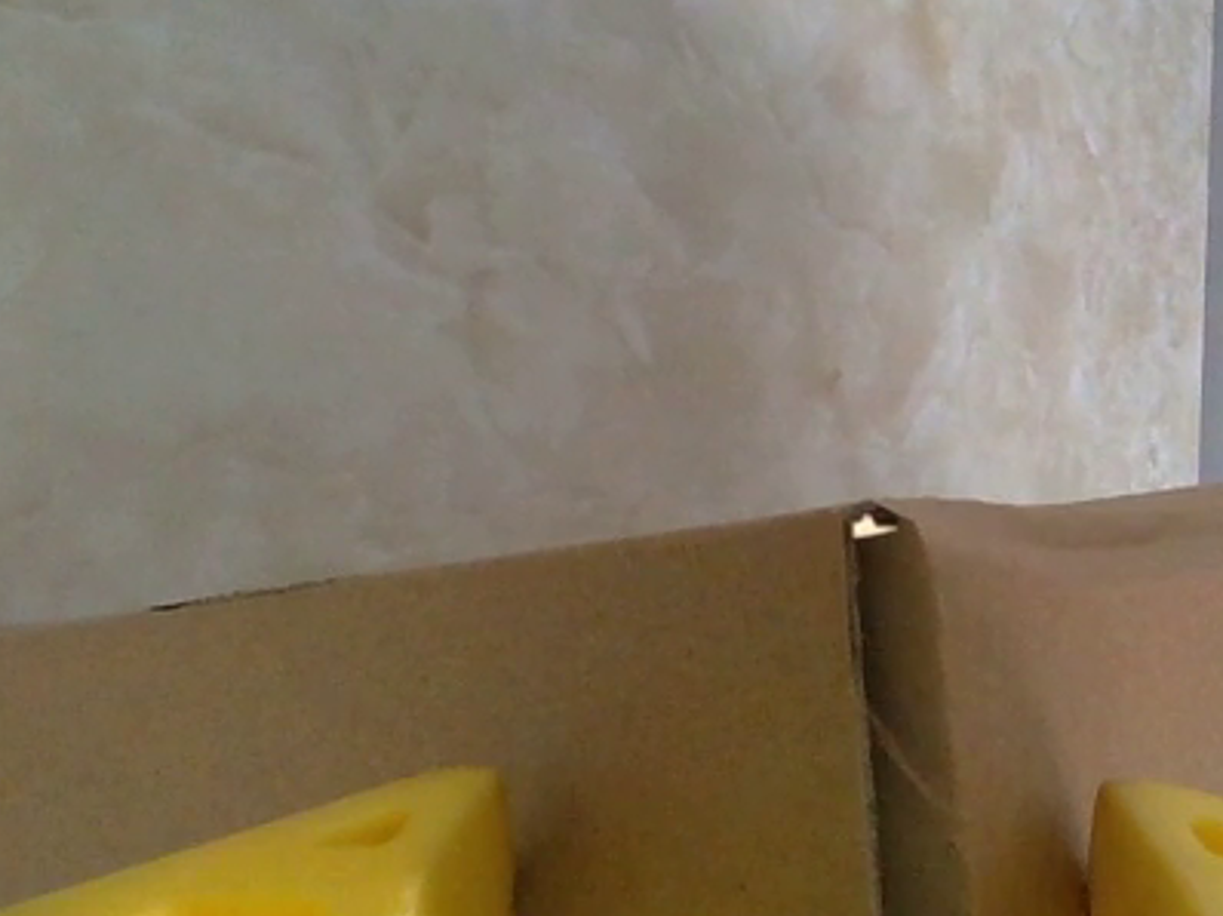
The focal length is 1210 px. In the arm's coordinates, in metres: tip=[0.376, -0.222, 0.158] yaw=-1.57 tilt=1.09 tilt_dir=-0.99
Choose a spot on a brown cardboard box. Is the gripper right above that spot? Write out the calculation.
Brown cardboard box: pixel (806, 751)
Where the gripper would land: (801, 835)
Offset right in the image ≈ -0.011 m
Offset up in the image ≈ 0.010 m
Image right, in the arm's axes = (cos(yaw), sin(yaw)) = (cos(-1.57), sin(-1.57)) = (0.001, -1.000)
Image up, in the arm's axes = (-sin(yaw), cos(yaw)) = (1.000, 0.001)
Move = offset right · image right + offset up · image up = -0.011 · (0.001, -1.000) + 0.010 · (1.000, 0.001) = (0.010, 0.011) m
New position = tip + move = (0.376, -0.222) + (0.010, 0.011) = (0.386, -0.211) m
Length of the move = √(0.010² + 0.011²) = 0.015 m
Lined up (within 0.02 m)? 0.015 < 0.02, so yes
